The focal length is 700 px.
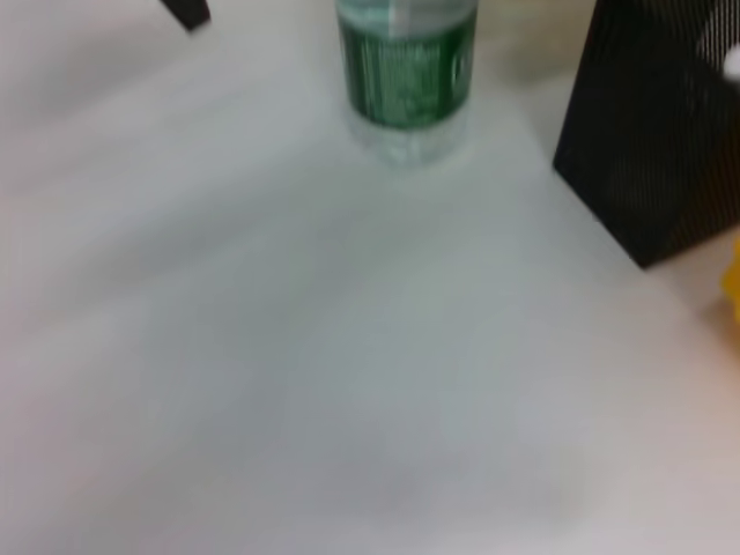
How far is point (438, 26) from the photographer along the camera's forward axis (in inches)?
10.83

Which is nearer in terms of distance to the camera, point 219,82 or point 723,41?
point 723,41

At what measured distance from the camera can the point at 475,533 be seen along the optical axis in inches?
10.16

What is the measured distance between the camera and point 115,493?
0.892 ft

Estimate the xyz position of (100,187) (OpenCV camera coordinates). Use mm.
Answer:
(-137, -45, 349)

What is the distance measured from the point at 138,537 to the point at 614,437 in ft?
0.60

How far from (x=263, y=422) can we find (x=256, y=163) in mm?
136

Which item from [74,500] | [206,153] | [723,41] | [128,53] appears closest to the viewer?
[723,41]

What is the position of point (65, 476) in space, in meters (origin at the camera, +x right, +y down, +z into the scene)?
(-0.122, 0.077, 0.276)

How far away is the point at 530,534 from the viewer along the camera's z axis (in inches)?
10.11

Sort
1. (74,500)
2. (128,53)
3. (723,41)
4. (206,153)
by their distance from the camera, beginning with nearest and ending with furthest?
(723,41)
(74,500)
(206,153)
(128,53)

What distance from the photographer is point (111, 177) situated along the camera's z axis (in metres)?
0.35

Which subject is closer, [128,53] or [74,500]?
[74,500]

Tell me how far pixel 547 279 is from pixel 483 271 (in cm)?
2.8

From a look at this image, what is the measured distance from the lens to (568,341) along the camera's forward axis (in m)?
0.29

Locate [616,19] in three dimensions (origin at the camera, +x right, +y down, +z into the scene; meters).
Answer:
(0.085, -0.092, 0.251)

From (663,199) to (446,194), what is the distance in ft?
0.33

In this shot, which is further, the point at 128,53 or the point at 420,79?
the point at 128,53

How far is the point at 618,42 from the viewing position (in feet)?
0.84

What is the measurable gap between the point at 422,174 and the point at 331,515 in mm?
167

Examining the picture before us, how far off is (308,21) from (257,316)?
19.4cm

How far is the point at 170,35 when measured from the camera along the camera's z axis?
0.41 meters

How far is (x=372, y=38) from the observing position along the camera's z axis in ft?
0.92
